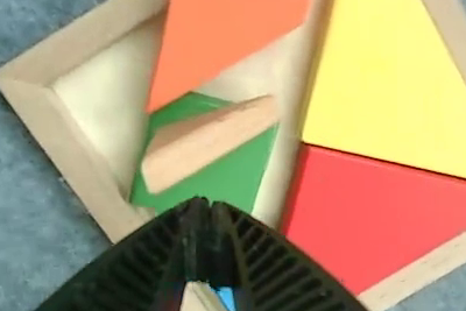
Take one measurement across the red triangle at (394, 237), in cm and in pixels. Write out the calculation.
Real span ≈ 3.5 cm
Opposite edges: (386, 277), (410, 168)
Span in pixels = √((410 − 386)² + (277 − 168)²) = 112 px
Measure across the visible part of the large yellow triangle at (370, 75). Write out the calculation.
Real span ≈ 4.2 cm
Opposite edges: (307, 109), (440, 39)
Span in pixels = √((440 − 307)² + (109 − 39)²) = 150 px
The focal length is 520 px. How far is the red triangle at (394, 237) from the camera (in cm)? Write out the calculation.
Depth = focal length × real span ÷ span in pixels = 520 × 3.5 ÷ 112 = 16.2 cm
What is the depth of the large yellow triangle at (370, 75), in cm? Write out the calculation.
Depth = focal length × real span ÷ span in pixels = 520 × 4.2 ÷ 150 = 14.6 cm
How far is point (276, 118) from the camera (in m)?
0.148
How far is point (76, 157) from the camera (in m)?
0.146
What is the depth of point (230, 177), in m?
0.148
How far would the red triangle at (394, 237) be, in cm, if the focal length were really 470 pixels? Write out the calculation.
Depth = focal length × real span ÷ span in pixels = 470 × 3.5 ÷ 112 = 14.7 cm
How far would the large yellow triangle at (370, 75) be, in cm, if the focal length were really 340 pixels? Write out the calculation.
Depth = focal length × real span ÷ span in pixels = 340 × 4.2 ÷ 150 = 9.5 cm
